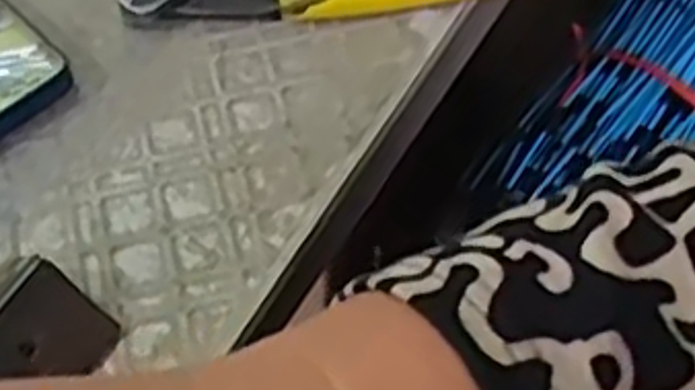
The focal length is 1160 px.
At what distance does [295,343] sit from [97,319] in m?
0.150

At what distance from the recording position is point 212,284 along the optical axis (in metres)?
0.376

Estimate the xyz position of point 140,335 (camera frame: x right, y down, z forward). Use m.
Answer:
(-0.065, 0.044, 0.366)

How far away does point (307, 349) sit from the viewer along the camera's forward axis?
0.224 meters

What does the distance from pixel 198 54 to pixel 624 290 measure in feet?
0.762

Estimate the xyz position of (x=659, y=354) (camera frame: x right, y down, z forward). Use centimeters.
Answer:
(6.3, 3.2, 24.1)

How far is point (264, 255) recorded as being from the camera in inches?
15.00

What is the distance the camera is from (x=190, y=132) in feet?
1.346

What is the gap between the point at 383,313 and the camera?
230 millimetres

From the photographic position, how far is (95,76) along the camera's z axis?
42.5 cm

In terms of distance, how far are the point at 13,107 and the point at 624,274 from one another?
0.832ft

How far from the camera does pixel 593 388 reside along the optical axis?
22.7 cm

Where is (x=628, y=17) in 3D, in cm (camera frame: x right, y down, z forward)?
(17.4, -11.0, 71.7)

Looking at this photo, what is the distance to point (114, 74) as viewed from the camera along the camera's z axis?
0.425 meters

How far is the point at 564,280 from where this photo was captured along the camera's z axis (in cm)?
23.7

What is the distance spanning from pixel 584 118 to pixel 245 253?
0.357m
